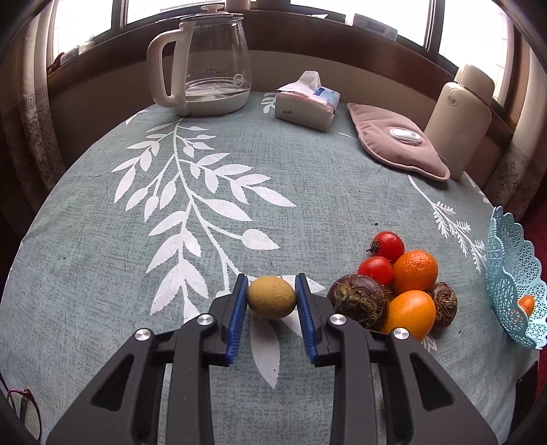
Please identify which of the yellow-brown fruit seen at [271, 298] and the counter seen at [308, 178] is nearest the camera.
yellow-brown fruit
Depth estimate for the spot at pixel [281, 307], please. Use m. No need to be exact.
0.11
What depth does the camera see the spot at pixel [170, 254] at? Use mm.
143
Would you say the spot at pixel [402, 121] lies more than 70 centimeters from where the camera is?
no
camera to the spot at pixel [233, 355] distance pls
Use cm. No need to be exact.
7
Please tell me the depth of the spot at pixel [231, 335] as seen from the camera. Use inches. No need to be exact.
3
